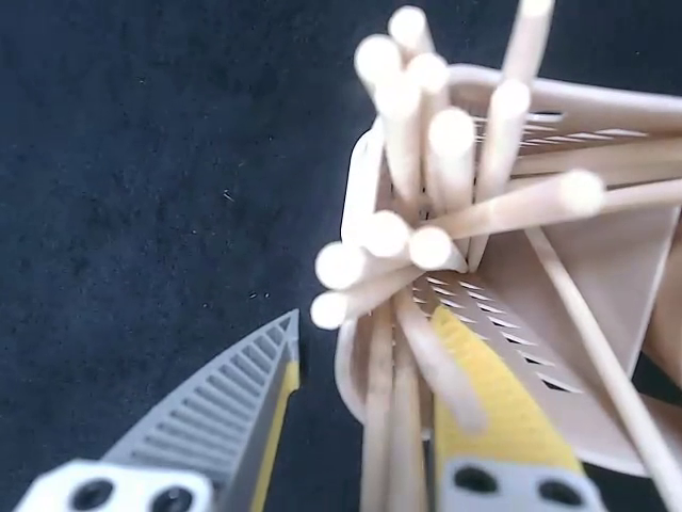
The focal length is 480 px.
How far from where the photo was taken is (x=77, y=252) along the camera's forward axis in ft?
0.843

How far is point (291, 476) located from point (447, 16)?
258 millimetres

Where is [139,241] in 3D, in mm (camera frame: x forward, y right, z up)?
(255, -100, 4)

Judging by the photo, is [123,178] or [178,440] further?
[123,178]

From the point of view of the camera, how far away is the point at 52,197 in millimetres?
251

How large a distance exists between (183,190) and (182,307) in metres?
0.063

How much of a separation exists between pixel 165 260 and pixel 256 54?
114mm

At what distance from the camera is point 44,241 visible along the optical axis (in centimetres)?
25.6

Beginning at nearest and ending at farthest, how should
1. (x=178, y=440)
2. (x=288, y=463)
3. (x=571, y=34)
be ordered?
(x=178, y=440) < (x=571, y=34) < (x=288, y=463)

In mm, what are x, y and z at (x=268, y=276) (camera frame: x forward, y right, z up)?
(257, -33, -14)

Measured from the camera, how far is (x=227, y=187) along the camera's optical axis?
0.816ft

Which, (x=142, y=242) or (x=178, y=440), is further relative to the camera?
(x=142, y=242)

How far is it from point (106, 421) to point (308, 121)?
0.662 feet

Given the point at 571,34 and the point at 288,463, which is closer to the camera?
the point at 571,34

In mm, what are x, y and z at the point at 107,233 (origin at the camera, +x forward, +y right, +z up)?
(254, -116, 9)

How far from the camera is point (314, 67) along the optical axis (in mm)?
236

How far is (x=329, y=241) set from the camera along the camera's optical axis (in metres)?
0.253

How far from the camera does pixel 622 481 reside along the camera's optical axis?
277mm

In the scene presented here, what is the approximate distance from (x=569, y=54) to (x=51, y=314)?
0.297 metres

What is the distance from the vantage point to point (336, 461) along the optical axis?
0.278 meters

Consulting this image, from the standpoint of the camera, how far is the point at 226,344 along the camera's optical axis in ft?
0.871

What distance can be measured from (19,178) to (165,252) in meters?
0.082

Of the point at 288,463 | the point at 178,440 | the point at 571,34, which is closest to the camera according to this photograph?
the point at 178,440
